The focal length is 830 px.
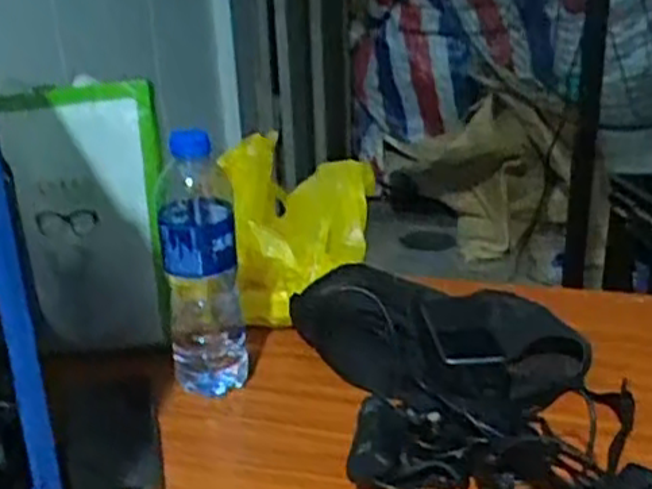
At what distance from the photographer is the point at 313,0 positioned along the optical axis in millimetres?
1733

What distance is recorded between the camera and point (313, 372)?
791 mm

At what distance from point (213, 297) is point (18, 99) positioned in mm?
283

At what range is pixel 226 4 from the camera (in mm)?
2008

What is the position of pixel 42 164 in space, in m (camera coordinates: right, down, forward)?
(-0.271, -0.077, 0.795)

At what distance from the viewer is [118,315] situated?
30.90 inches

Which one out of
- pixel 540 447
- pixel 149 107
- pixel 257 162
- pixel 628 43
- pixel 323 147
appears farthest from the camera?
pixel 323 147

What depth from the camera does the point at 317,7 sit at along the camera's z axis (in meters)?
1.737

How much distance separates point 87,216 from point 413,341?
1.083 ft

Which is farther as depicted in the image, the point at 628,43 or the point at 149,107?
the point at 628,43

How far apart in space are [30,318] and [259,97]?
1656 mm

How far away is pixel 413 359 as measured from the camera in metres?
0.760

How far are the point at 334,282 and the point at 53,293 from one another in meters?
0.272

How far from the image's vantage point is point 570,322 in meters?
0.827

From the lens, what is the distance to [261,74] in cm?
201.8

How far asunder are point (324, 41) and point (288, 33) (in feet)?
0.589

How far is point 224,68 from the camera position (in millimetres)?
2132

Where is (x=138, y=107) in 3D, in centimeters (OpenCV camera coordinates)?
(-16.8, -12.3, 74.6)

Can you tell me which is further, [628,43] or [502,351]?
[628,43]

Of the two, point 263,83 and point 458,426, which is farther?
point 263,83

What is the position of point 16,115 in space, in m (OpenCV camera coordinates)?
(-0.293, -0.122, 0.791)

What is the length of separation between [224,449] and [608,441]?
31.7 centimetres

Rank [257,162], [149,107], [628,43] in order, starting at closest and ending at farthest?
[149,107], [257,162], [628,43]
